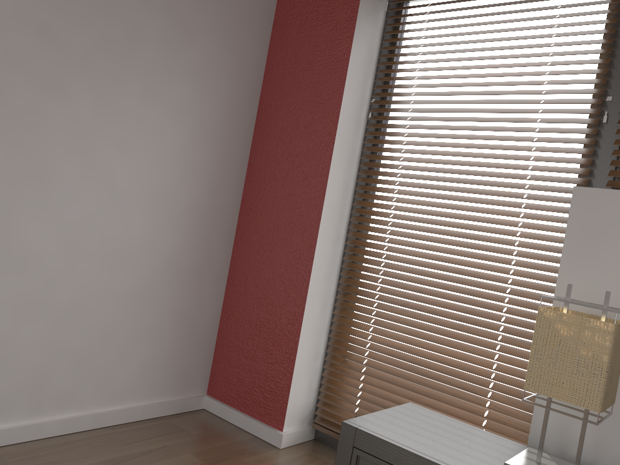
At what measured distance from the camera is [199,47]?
7.74 feet

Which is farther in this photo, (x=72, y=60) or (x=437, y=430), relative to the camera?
(x=72, y=60)

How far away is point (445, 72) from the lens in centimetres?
233

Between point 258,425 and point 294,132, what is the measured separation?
1.31 metres

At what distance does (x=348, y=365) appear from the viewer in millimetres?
2406

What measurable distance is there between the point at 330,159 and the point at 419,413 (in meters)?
1.10

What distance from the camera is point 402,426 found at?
160cm

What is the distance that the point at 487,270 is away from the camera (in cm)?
206

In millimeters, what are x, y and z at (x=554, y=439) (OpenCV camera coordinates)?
(712, 603, 1614)

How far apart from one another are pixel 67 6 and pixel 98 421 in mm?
1563

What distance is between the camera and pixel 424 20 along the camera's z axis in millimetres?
2367

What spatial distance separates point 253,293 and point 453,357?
95 cm

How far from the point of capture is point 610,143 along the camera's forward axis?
188cm

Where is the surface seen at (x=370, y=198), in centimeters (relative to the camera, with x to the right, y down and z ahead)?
(26, -15, 242)

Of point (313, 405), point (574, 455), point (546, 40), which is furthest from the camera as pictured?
point (313, 405)

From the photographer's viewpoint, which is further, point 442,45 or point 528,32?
point 442,45

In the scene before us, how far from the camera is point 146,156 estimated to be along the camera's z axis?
2.24 m

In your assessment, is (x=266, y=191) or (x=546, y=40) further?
(x=266, y=191)

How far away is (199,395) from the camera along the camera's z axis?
2649 millimetres

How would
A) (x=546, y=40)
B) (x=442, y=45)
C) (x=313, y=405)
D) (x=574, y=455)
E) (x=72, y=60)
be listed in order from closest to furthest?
1. (x=574, y=455)
2. (x=72, y=60)
3. (x=546, y=40)
4. (x=442, y=45)
5. (x=313, y=405)

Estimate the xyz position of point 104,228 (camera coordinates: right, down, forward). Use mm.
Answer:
(-791, -15, 2144)

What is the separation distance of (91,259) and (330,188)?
100 cm

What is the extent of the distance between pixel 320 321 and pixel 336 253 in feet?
1.03
